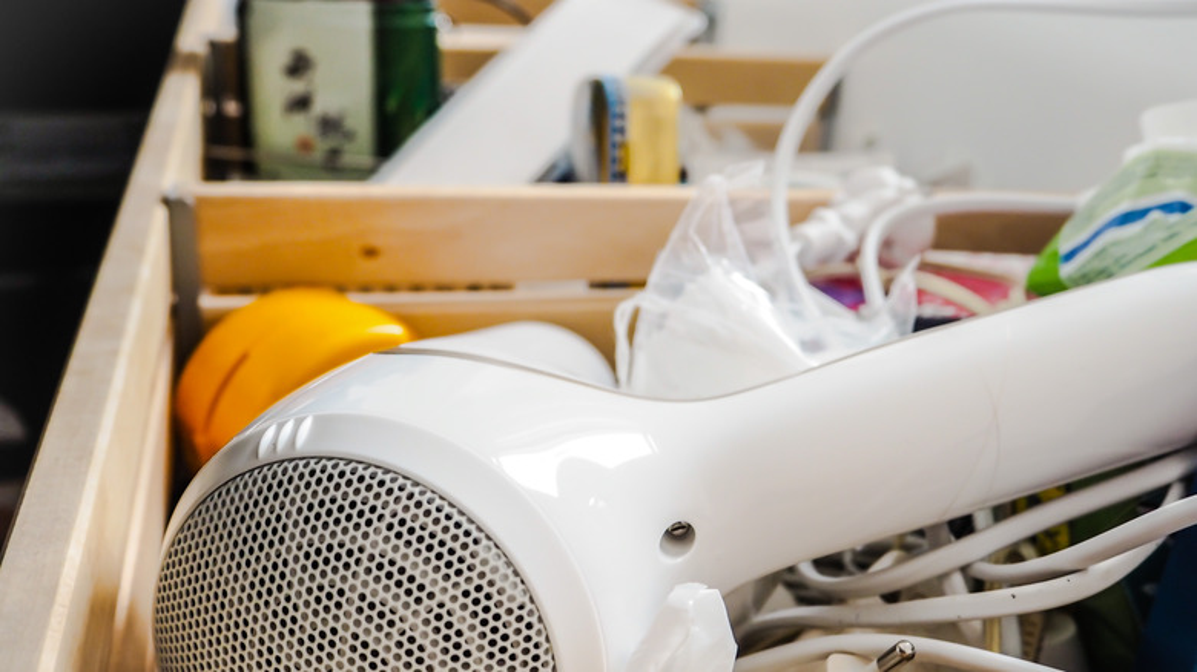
The yellow plastic object @ 270,359 has a depth from the camera of 45.7 centimeters.
The image puts the clear plastic bag at a depth of 41.0 centimeters.
As the crow flies, the spot at pixel 425,531 to the spot at pixel 654,370 is 11.2 centimeters.
When the spot at pixel 456,488 and the spot at pixel 654,370 are compared by distance to the camera, the closer is the spot at pixel 456,488.
The distance from the camera to the spot at pixel 938,467 is 36.9 centimeters.
